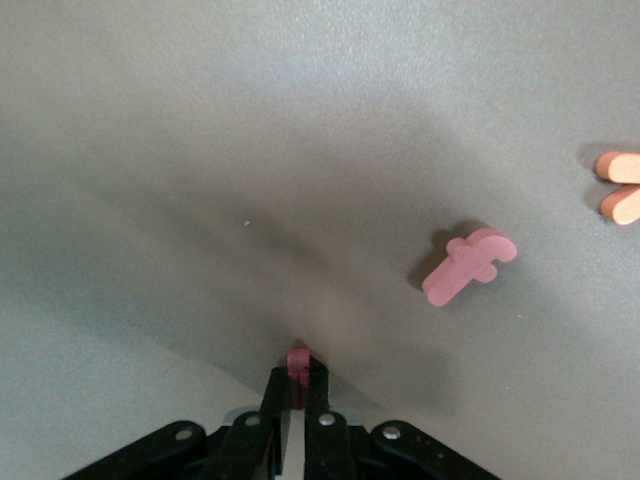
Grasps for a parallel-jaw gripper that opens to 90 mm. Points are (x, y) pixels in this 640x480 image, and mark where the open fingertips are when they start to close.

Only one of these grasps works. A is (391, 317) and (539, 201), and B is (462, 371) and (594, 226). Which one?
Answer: A

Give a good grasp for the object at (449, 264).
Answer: [[401, 334], [532, 181]]

